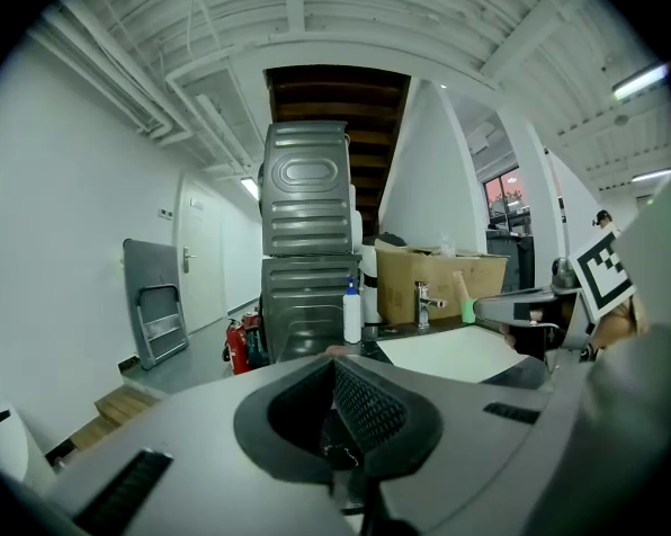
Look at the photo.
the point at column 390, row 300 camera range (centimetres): 92
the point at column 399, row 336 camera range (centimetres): 54
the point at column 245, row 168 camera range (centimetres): 224
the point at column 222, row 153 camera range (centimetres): 182
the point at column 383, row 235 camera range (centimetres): 157
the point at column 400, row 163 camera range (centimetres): 179
